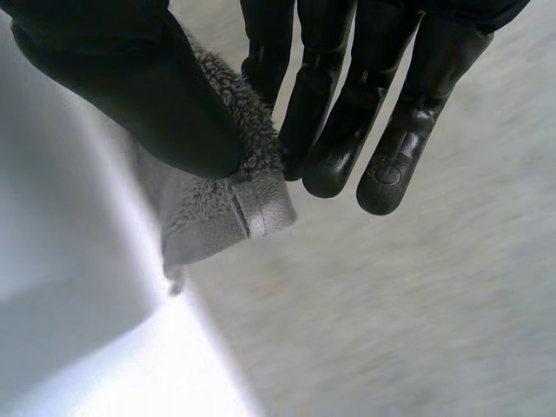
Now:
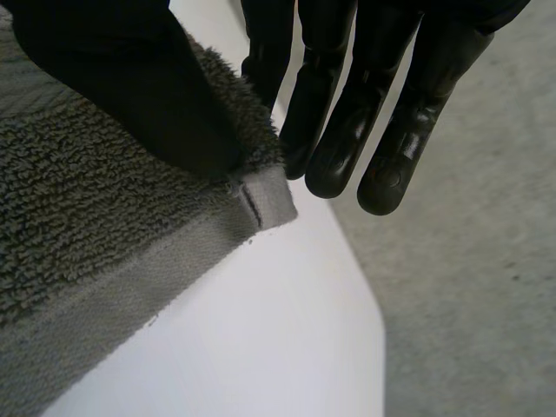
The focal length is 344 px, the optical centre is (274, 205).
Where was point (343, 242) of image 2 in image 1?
[229, 357]
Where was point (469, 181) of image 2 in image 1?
[329, 293]
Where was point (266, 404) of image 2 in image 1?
out of view
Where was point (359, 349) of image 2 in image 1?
out of view
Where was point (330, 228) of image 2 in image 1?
[211, 346]
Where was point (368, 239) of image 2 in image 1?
[253, 350]
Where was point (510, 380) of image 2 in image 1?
out of view
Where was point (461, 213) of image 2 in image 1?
[327, 321]
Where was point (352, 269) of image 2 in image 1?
[236, 384]
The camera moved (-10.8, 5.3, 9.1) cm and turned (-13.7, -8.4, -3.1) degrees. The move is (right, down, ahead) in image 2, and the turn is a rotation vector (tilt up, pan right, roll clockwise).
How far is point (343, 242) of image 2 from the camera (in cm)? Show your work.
Same point in image 1: (229, 357)
Lens distortion: small
With the camera's turn undone = (229, 357) rotated by (13.7, 8.4, 3.1) degrees = (276, 264)
Disparity in x = 276 − 343 = -67 px
Pixels from centre = 276 − 274 = 2 px
Depth = (focal length × move right − pixels from centre × move ahead) ÷ disparity = (344 × (-10.8) − 2 × 9.1) ÷ (-67) = (-3715.2 − 18.2) ÷ (-67) = -3733.4 ÷ (-67) = 55.7 cm
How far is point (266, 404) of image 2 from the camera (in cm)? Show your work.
Same point in image 1: out of view, so can't triangulate
Depth by eye ≈ 21.0 cm
